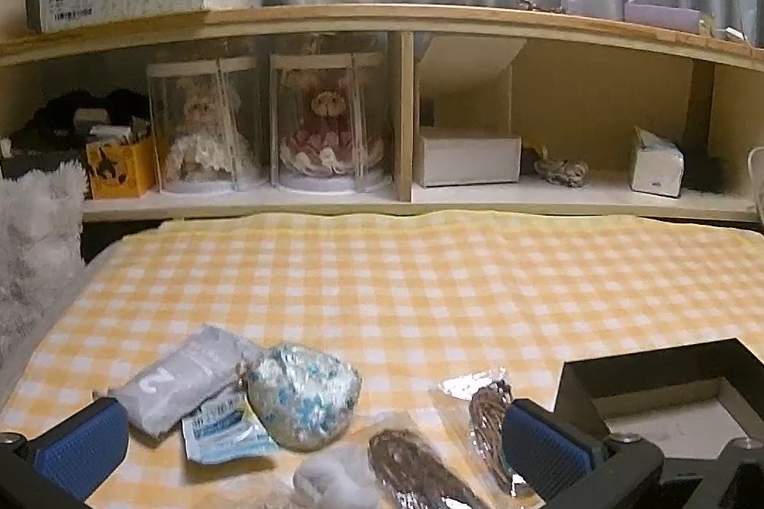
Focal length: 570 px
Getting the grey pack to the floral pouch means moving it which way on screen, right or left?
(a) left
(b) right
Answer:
(b) right
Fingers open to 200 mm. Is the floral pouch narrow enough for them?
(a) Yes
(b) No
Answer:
(a) Yes
